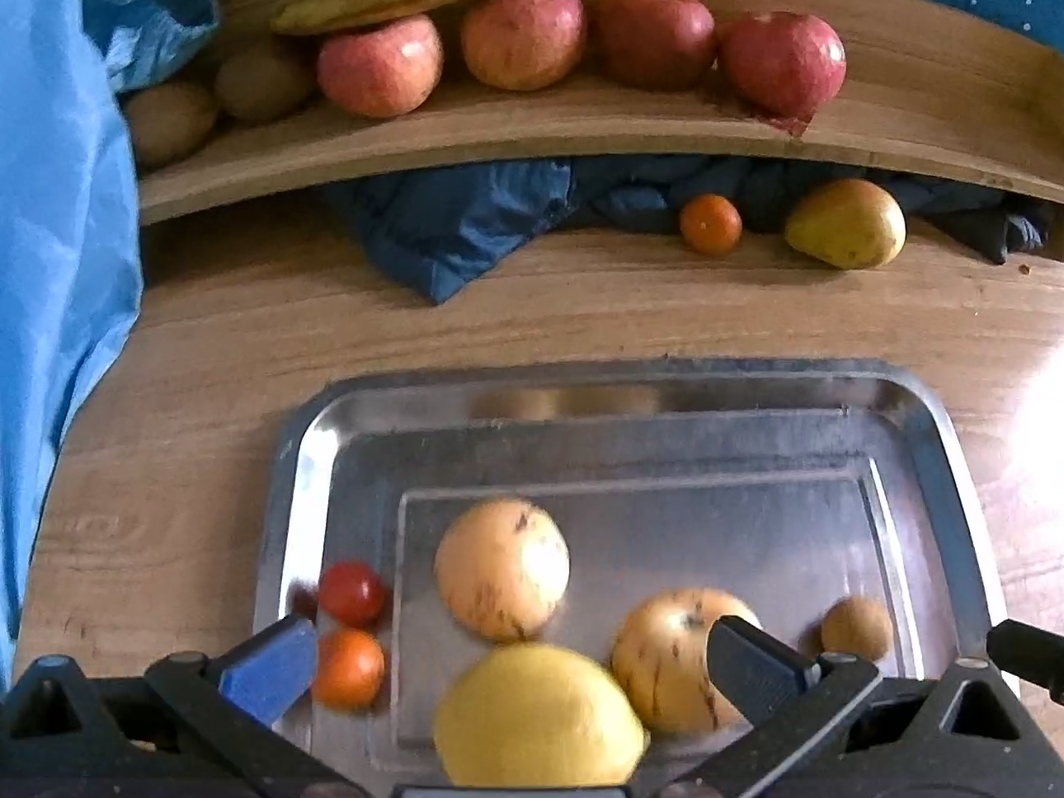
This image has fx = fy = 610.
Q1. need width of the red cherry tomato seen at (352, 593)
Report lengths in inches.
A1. 1.1 inches

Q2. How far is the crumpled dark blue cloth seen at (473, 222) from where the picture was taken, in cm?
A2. Somewhere near 28.9 centimetres.

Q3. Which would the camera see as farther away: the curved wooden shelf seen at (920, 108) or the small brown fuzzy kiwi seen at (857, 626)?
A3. The curved wooden shelf is deeper.

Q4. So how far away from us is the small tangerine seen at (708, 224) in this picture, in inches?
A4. About 11.4 inches from the camera.

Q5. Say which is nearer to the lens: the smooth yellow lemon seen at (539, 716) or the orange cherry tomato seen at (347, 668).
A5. Pretty sure it's the smooth yellow lemon.

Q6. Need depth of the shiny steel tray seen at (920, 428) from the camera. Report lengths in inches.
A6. Depth: 9.5 inches.

